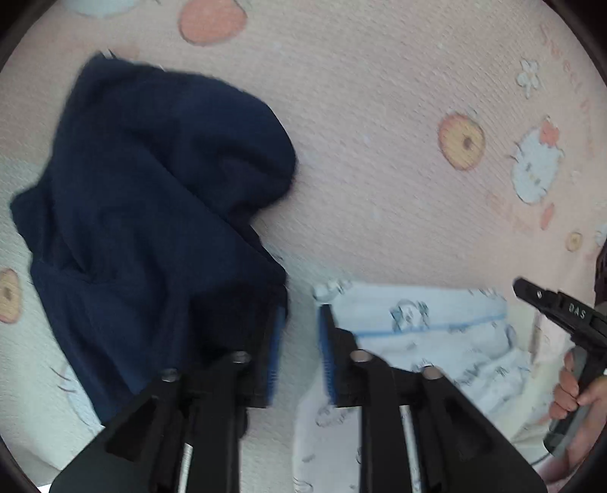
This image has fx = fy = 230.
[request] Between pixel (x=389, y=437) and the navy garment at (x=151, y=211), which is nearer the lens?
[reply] Looks like pixel (x=389, y=437).
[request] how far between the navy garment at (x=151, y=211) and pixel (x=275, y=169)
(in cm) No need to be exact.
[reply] The distance is about 7 cm.
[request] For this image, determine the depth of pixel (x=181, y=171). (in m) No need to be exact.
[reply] The depth is 0.11 m.
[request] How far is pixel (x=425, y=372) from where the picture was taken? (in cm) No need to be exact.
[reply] It's roughly 6 cm from the lens.
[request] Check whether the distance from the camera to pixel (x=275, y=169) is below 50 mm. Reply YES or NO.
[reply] NO
